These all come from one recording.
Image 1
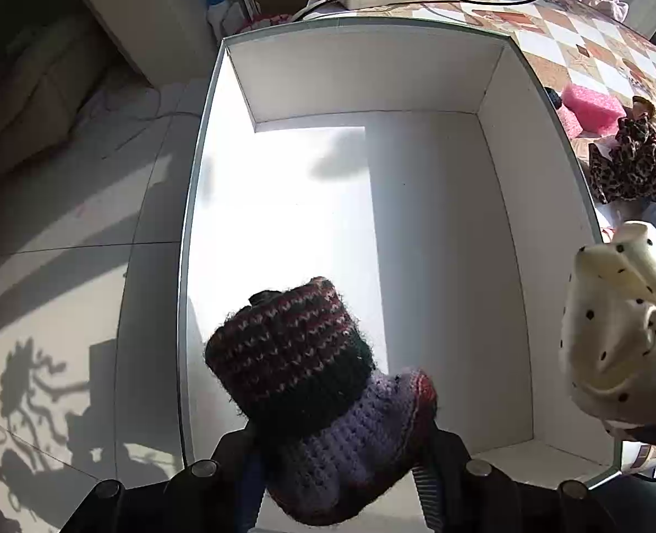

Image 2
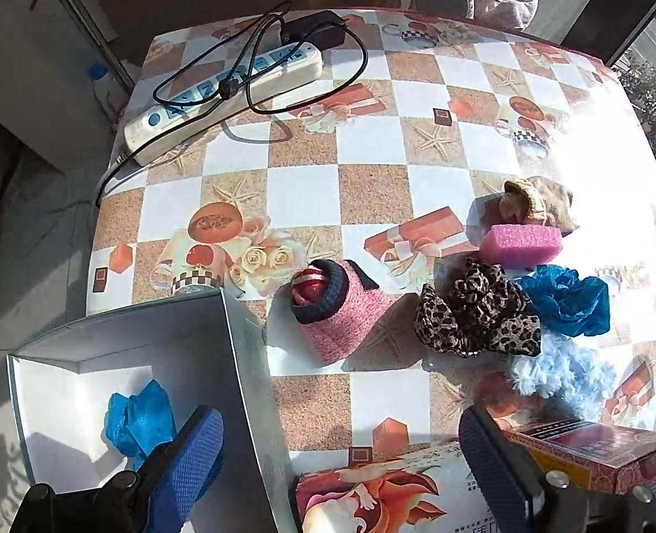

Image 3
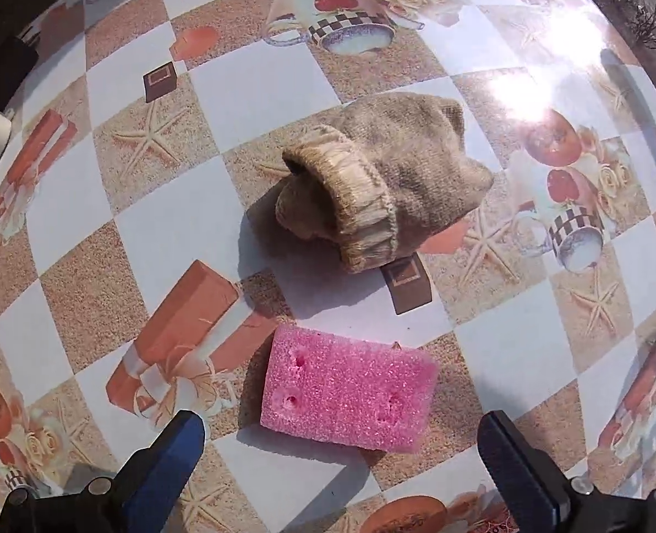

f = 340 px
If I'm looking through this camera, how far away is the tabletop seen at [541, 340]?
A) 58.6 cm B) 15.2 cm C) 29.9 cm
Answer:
B) 15.2 cm
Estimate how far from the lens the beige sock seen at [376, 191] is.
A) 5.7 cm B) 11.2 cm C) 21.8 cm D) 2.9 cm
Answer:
B) 11.2 cm
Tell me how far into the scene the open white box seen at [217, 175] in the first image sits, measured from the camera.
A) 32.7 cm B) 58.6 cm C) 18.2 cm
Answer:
C) 18.2 cm
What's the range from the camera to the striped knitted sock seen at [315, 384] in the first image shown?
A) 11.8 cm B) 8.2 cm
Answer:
B) 8.2 cm
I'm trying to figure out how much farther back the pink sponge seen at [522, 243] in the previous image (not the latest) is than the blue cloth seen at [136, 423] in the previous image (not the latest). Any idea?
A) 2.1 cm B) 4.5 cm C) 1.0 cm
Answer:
B) 4.5 cm
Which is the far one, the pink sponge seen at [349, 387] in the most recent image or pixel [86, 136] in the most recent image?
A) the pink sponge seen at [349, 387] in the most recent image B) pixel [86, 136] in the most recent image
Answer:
B) pixel [86, 136] in the most recent image
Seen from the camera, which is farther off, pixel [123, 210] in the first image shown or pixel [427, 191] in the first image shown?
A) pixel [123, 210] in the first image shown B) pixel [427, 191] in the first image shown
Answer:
A) pixel [123, 210] in the first image shown
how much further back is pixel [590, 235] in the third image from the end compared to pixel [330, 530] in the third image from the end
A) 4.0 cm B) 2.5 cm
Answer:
B) 2.5 cm
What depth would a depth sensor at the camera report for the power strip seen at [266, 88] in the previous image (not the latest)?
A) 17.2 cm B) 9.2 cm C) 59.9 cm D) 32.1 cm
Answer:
D) 32.1 cm
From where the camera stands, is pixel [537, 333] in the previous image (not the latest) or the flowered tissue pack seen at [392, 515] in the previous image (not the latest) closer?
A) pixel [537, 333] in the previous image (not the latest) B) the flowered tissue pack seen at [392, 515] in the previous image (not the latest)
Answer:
B) the flowered tissue pack seen at [392, 515] in the previous image (not the latest)
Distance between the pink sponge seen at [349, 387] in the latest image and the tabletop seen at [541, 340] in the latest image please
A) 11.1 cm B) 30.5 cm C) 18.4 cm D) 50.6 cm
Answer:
A) 11.1 cm
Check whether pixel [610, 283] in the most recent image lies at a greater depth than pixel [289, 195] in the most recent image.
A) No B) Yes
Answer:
B) Yes
